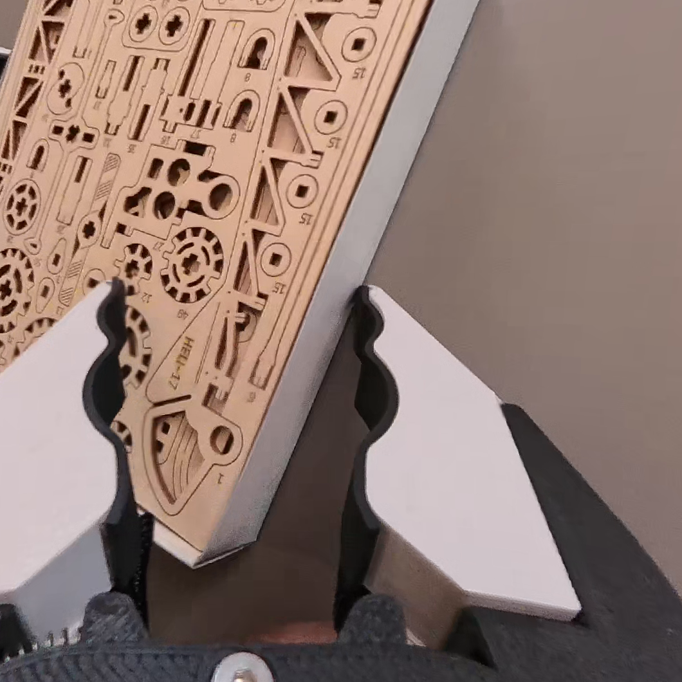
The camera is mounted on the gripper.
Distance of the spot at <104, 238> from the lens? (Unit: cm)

The spot at <104, 238> sits about 15.7 cm away.

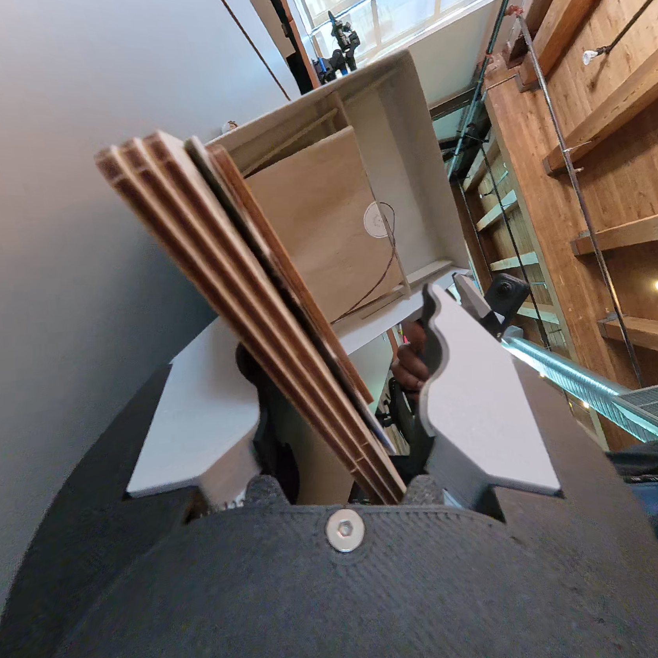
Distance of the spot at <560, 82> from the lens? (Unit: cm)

The spot at <560, 82> sits about 374.7 cm away.

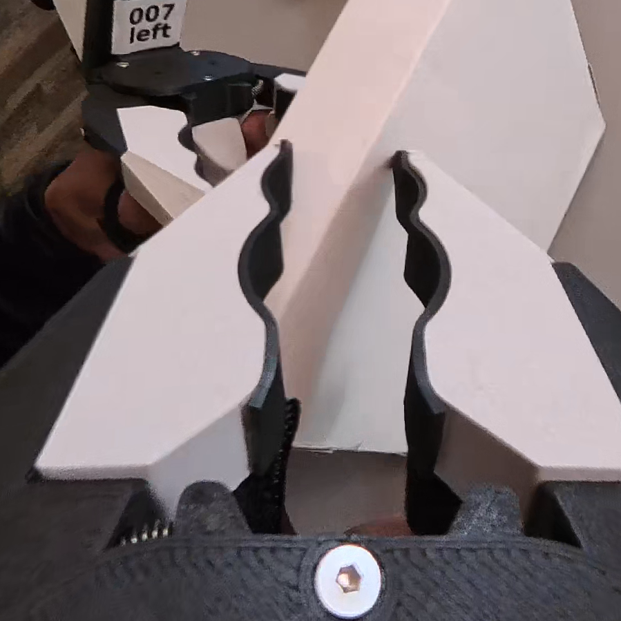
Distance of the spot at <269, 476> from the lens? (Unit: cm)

The spot at <269, 476> sits about 33.4 cm away.

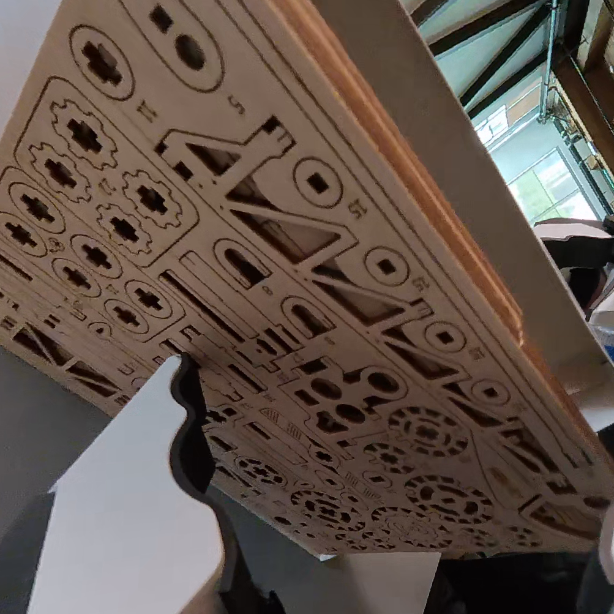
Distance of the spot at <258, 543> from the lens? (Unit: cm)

The spot at <258, 543> sits about 21.6 cm away.

